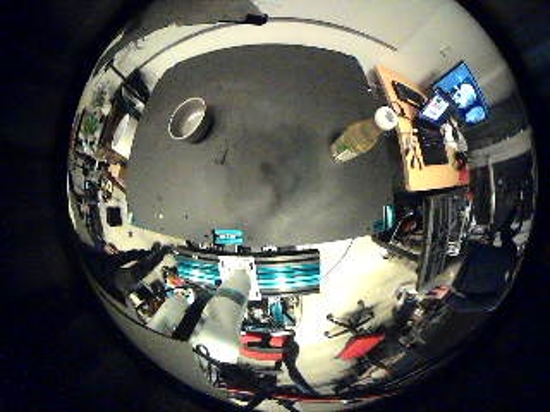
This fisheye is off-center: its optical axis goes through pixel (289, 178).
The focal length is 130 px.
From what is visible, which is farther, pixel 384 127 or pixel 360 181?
pixel 360 181

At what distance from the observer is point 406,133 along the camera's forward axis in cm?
47.5

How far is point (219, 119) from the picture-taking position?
0.393 m

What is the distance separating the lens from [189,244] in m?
0.816

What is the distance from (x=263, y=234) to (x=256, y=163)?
20.3 cm

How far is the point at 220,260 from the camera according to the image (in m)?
0.374

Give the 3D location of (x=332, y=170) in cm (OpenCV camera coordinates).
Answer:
(10.7, -0.7, 39.6)

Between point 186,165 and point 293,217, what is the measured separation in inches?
15.11

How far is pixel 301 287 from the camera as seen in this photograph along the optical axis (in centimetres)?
39.4

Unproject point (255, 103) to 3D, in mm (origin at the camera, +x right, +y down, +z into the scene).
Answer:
(-151, -246, 420)

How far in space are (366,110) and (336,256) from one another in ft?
3.817

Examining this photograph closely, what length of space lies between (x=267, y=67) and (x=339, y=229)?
0.688 metres

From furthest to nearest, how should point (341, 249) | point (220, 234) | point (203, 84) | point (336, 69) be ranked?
point (341, 249) > point (336, 69) > point (203, 84) > point (220, 234)

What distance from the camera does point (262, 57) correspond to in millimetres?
486

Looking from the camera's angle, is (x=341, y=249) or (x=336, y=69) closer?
(x=336, y=69)

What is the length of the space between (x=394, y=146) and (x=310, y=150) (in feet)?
2.050

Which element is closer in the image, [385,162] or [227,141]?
[227,141]

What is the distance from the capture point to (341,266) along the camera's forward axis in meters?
1.050

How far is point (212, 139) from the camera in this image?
0.376 meters

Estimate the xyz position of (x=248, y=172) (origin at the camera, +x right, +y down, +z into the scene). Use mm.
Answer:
(-144, -2, 368)

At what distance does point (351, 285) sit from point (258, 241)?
1.379m

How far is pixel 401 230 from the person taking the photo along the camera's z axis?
107.5cm

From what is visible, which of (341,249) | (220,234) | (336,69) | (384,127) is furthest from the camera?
(341,249)
